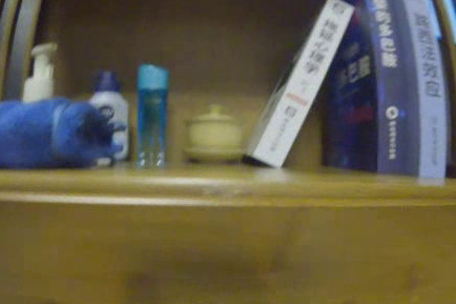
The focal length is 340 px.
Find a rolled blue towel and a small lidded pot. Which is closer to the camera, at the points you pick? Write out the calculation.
Rolled blue towel: at (3, 134), depth ≈ 20.6 cm
Small lidded pot: at (213, 134), depth ≈ 39.8 cm
Compare the depths: 20.6 < 39.8
Answer: rolled blue towel
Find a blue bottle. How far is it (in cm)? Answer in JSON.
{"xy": [152, 116], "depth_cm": 41.4}
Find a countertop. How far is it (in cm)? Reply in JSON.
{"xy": [192, 183], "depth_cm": 15.6}
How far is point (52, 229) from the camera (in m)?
0.15
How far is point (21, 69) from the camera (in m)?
0.40
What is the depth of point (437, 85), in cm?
26.2
